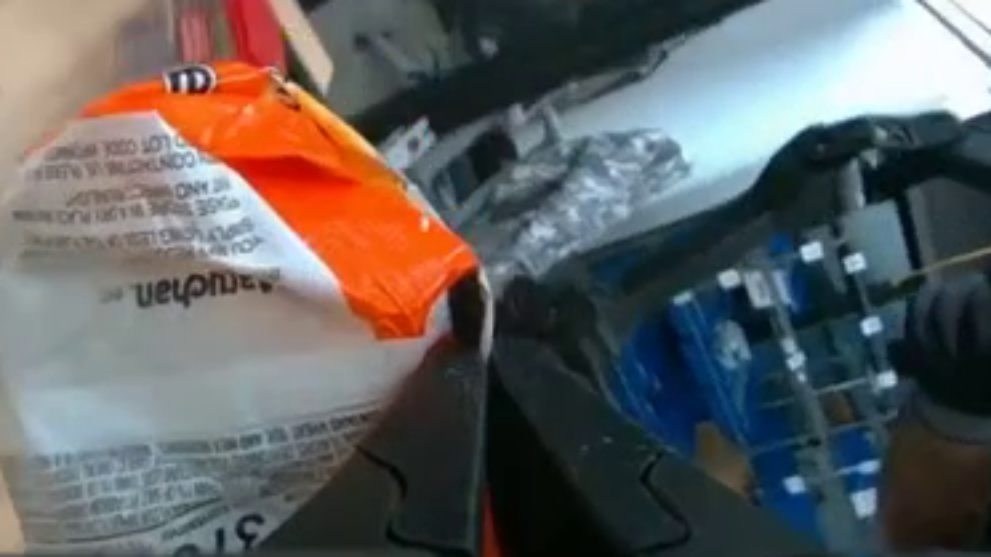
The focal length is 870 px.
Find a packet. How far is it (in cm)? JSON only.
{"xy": [214, 275], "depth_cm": 10.9}
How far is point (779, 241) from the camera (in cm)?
69.1
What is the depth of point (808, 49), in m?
3.937
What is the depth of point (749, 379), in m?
4.473
